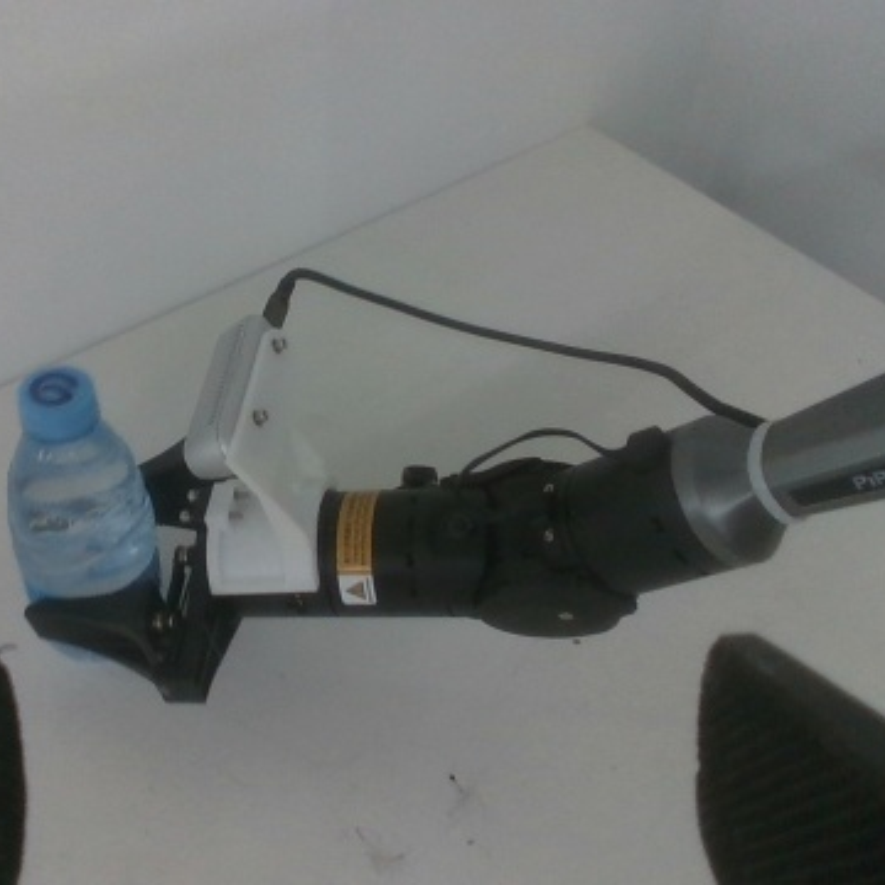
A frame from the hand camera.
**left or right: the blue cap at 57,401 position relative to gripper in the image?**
left

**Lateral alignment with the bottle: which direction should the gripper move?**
left

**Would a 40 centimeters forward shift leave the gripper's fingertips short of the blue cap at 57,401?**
nope

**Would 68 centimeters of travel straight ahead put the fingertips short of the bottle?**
nope

